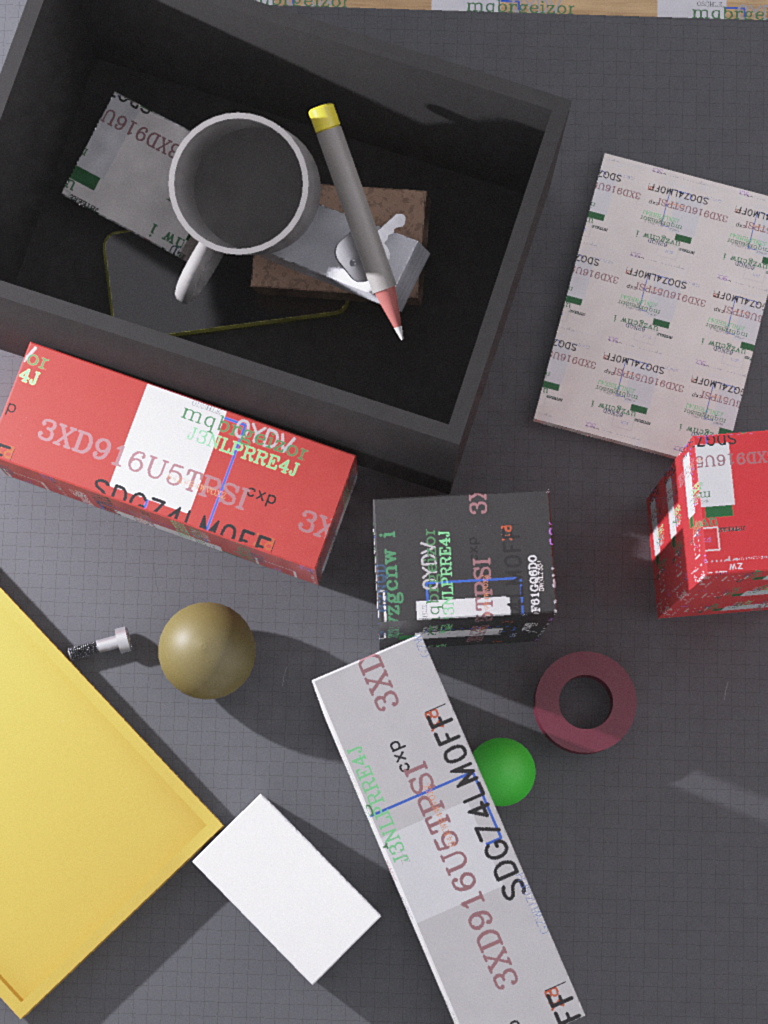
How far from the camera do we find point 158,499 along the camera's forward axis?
4.408ft

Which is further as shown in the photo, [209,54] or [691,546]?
[209,54]

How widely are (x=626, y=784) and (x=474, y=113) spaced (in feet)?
1.319

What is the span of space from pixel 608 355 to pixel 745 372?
8.3 centimetres

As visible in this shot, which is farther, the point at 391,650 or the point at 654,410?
the point at 654,410

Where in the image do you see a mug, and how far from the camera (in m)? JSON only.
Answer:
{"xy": [240, 192], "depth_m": 1.361}

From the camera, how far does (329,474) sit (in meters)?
1.346

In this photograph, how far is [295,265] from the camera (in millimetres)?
1368

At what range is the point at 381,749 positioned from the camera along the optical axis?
43.77 inches

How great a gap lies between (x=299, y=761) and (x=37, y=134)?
398 millimetres

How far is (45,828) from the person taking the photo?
1.387 metres

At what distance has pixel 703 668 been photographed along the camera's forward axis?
140.5cm

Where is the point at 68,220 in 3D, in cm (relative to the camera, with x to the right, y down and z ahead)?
(-19.3, -17.8, 144.2)

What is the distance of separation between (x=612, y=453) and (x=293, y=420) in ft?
0.678

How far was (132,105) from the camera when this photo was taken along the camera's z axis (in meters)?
1.411

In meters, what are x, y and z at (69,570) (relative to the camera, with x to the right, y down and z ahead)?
(-0.188, 0.035, 1.413)

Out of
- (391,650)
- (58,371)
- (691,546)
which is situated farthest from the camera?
(58,371)

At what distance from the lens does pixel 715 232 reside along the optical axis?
1.435 m
